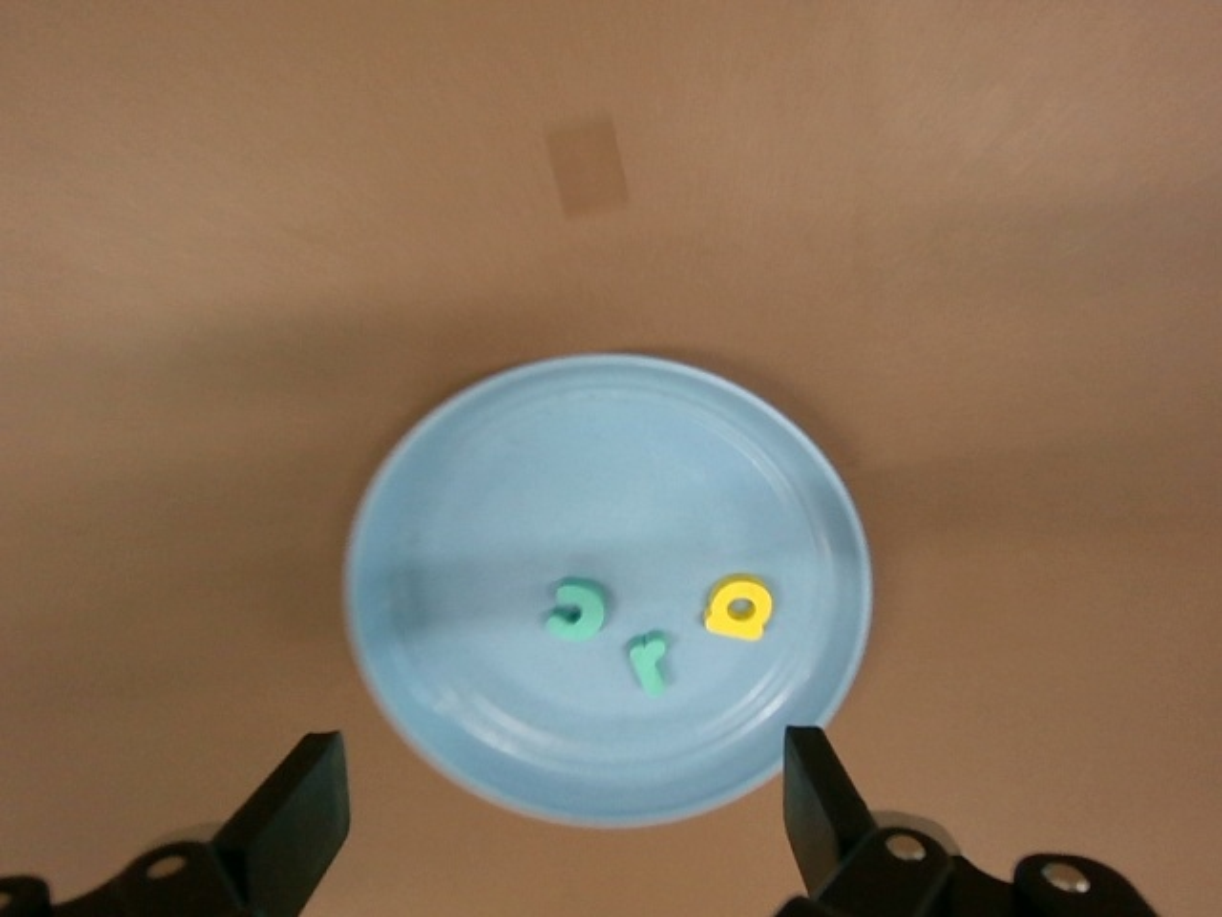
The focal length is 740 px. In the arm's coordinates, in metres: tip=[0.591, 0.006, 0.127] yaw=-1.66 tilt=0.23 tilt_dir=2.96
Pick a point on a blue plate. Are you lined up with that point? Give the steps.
Blue plate: at (638, 476)
Going straight down, the gripper lands at: (596, 519)
Offset right in the picture ≈ 0.017 m
Offset up in the picture ≈ 0.018 m
Picture right, in the arm's axes = (cos(yaw), sin(yaw)) = (cos(-1.66), sin(-1.66)) = (-0.089, -0.996)
Picture up, in the arm's axes = (-sin(yaw), cos(yaw)) = (0.996, -0.089)
Move = offset right · picture right + offset up · picture up = 0.017 · (-0.089, -0.996) + 0.018 · (0.996, -0.089) = (0.016, -0.019) m
New position = tip + move = (0.591, 0.006) + (0.016, -0.019) = (0.607, -0.013) m
Distance to move = √(0.016² + (-0.019)²) = 0.025 m
Lined up (within 0.02 m)? 0.025 ≥ 0.02, so no
